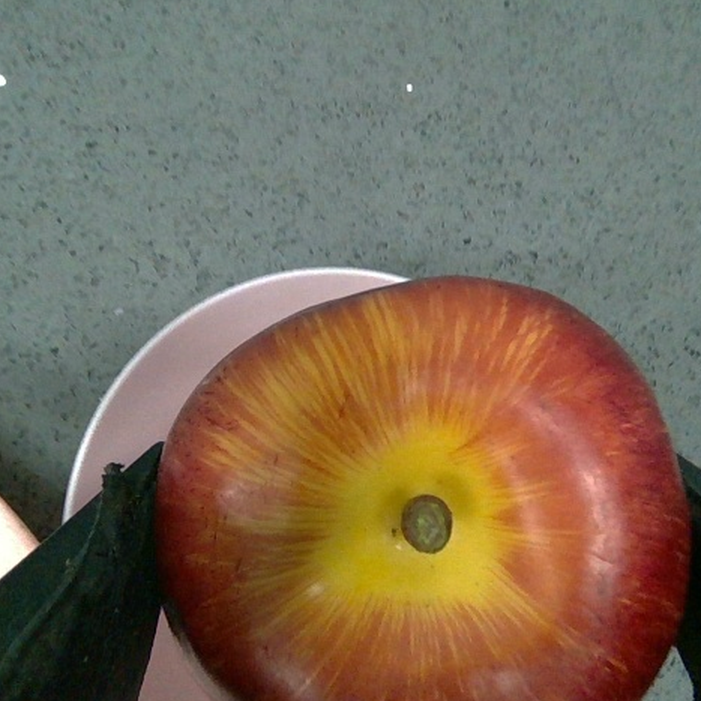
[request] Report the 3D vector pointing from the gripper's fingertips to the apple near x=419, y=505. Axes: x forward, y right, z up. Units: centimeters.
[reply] -3.1, -0.2, 0.1
